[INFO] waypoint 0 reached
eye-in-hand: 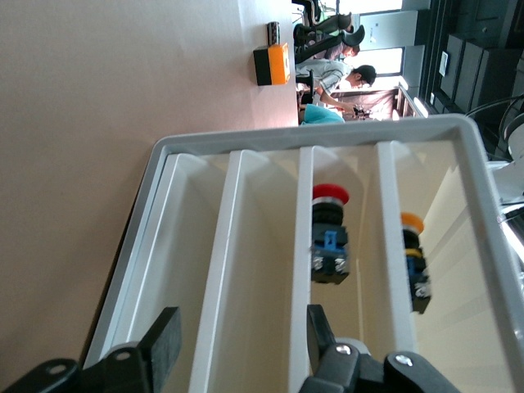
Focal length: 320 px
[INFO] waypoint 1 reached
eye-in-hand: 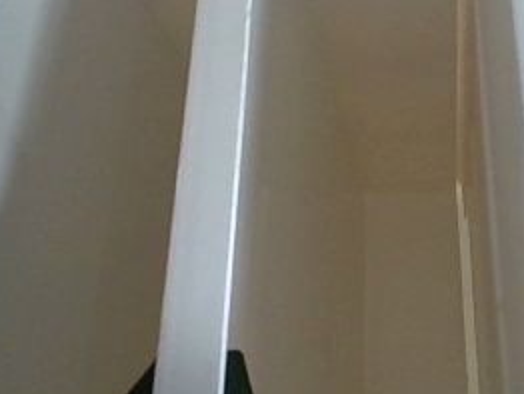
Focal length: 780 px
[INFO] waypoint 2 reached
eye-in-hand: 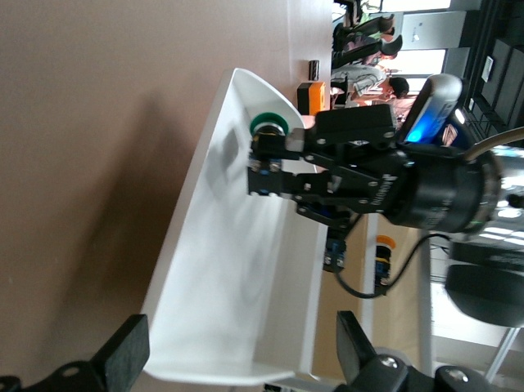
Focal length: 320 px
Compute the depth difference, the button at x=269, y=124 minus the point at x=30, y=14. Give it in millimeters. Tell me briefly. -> 100 millimeters, approximately.
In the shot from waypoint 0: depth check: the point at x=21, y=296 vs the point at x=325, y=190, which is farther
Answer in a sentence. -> The point at x=325, y=190 is further.
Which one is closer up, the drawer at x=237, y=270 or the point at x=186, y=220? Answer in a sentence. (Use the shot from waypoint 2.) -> That would be the point at x=186, y=220.
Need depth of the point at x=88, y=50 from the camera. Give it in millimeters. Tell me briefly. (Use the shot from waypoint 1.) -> Roughly 238 millimeters.
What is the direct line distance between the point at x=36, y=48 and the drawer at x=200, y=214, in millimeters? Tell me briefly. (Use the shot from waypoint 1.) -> Just about 90 millimeters.
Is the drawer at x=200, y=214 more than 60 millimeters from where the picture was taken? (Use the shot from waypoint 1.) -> Yes.
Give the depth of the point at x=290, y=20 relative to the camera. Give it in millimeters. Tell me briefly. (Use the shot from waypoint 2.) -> 746 millimeters or so.
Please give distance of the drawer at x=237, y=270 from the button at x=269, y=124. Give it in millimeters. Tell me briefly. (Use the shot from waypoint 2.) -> ~161 millimeters
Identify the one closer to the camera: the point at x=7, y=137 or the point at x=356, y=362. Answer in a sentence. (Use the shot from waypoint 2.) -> The closer one is the point at x=356, y=362.
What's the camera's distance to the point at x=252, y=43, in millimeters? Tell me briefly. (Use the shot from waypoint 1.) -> Estimated at 163 millimeters.
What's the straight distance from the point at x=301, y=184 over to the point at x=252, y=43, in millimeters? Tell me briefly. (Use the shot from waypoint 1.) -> Somewhere around 77 millimeters.
